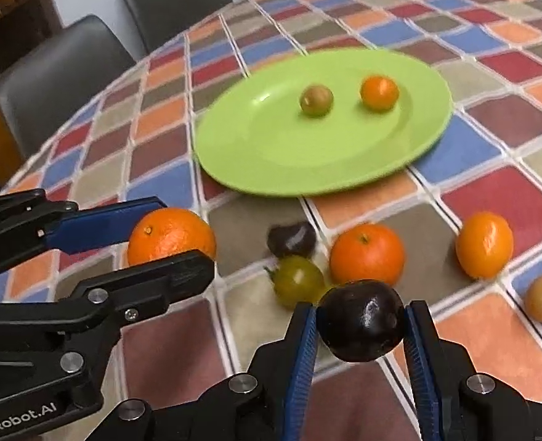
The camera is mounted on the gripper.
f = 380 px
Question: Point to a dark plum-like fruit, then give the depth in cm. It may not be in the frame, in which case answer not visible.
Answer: (362,319), 11 centimeters

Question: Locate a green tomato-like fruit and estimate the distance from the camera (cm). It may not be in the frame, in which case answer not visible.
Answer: (299,278), 20 centimeters

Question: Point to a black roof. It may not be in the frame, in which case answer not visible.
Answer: not visible

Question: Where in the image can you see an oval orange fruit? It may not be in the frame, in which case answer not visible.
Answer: (483,246)

